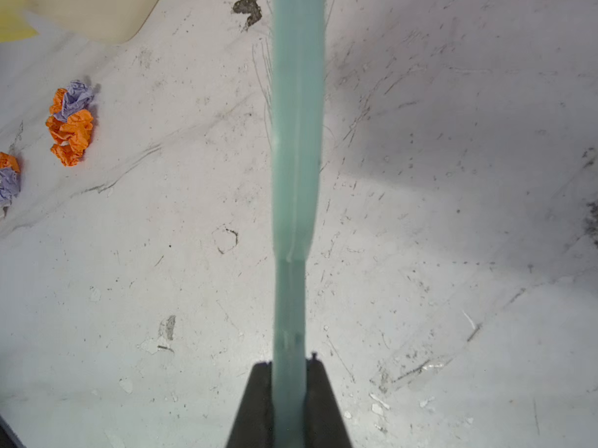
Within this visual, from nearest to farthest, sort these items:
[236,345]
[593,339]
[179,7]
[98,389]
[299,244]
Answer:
1. [299,244]
2. [593,339]
3. [236,345]
4. [179,7]
5. [98,389]

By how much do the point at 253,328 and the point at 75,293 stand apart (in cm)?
21.6

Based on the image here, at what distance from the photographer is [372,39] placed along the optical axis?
20.3 centimetres

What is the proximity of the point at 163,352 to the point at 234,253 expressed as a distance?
102 mm

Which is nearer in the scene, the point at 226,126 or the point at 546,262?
the point at 546,262

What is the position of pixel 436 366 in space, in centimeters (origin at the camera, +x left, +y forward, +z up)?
(-7.1, 18.6, -6.8)

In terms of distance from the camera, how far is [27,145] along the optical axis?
15.63 inches

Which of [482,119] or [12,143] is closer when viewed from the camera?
[482,119]

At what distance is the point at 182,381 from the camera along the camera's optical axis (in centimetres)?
26.3

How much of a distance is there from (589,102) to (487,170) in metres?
0.050

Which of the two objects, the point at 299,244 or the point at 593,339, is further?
the point at 593,339

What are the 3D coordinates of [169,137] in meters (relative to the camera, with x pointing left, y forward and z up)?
(0.114, 0.281, 0.072)

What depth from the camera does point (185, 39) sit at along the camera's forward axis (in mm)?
278

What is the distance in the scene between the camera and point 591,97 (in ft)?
0.516

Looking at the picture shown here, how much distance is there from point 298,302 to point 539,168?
0.148 m

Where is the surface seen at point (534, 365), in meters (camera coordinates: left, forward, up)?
(-0.109, 0.167, -0.061)

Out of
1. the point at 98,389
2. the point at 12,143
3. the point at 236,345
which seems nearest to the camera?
the point at 236,345

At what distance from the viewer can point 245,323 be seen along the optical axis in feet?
0.786

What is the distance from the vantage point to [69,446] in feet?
1.062

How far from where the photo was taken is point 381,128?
0.657 ft

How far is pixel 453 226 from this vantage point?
183 millimetres

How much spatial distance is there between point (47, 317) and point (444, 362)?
38.4 cm

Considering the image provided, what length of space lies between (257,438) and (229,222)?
0.617 ft
